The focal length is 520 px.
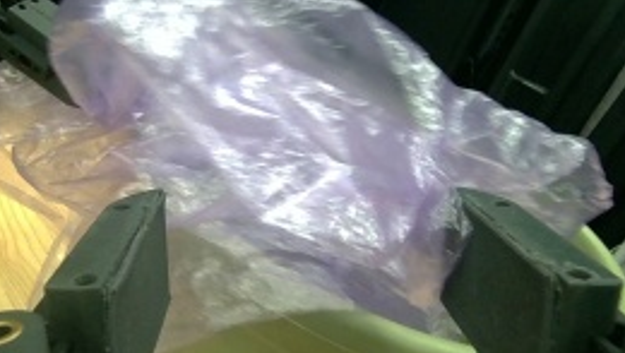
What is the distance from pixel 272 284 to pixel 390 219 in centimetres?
2.7

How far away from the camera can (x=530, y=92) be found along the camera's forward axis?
1.65 metres

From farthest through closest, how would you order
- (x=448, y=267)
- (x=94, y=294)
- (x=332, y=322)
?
(x=332, y=322) → (x=448, y=267) → (x=94, y=294)

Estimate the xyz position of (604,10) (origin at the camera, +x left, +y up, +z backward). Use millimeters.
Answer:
(-938, 536, -1792)

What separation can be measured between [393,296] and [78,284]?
0.07m

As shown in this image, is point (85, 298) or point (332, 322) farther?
point (332, 322)

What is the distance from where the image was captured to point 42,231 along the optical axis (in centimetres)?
39.4

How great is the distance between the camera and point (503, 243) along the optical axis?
0.08m

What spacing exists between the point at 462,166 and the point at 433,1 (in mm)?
1532

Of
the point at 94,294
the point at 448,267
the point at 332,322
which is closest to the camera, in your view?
the point at 94,294

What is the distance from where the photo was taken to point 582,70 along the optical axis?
1.92 metres

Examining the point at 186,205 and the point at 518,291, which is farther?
the point at 186,205

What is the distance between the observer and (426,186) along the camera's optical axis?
114 mm

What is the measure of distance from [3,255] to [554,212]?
0.36 m

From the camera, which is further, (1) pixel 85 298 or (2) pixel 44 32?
(2) pixel 44 32

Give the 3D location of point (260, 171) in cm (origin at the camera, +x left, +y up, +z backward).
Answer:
(1.1, 0.1, -11.4)

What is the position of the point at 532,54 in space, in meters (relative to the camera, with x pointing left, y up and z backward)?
(-0.654, 0.367, -1.642)

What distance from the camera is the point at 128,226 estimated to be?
8.0 centimetres

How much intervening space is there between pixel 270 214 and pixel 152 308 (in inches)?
1.21

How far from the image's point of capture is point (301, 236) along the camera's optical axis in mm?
101

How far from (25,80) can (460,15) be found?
1489mm

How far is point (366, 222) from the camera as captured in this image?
10.7 cm

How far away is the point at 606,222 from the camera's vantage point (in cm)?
196.4
